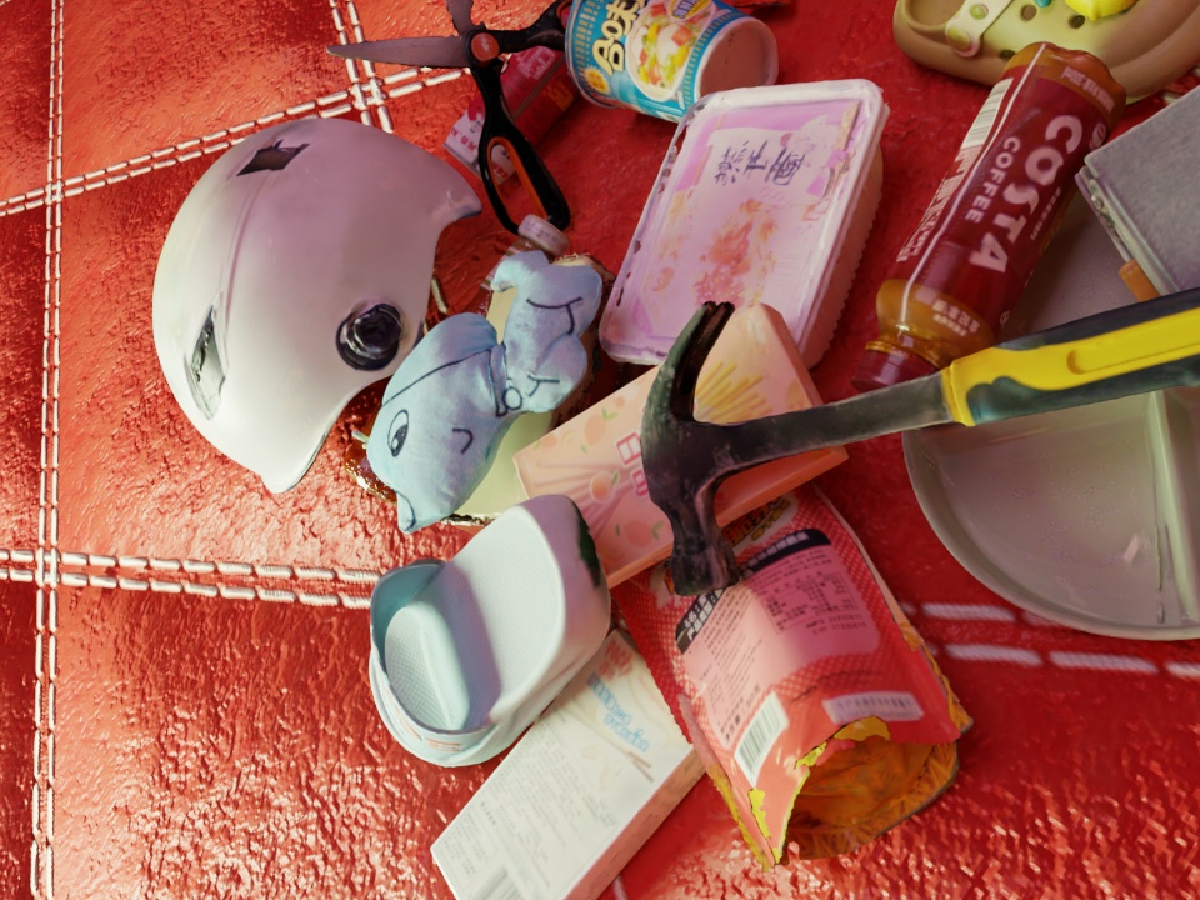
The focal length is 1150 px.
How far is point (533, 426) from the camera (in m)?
0.633
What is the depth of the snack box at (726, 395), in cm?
56.2
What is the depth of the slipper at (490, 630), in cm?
58.1
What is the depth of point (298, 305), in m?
0.698
